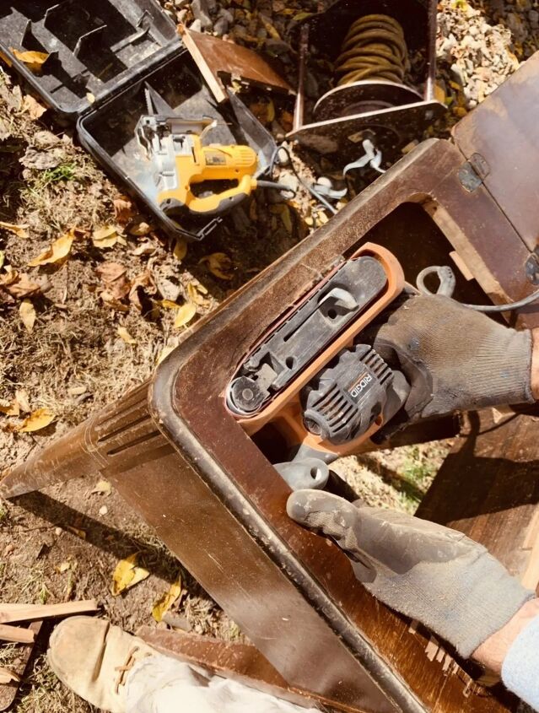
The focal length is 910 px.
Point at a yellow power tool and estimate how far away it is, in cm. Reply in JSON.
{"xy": [195, 165], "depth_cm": 144.1}
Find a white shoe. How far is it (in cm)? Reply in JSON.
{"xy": [95, 660], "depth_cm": 139.0}
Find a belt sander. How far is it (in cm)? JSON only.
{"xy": [323, 370], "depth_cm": 109.8}
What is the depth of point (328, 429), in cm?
108.2
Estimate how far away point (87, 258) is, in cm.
150.9
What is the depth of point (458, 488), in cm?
140.2
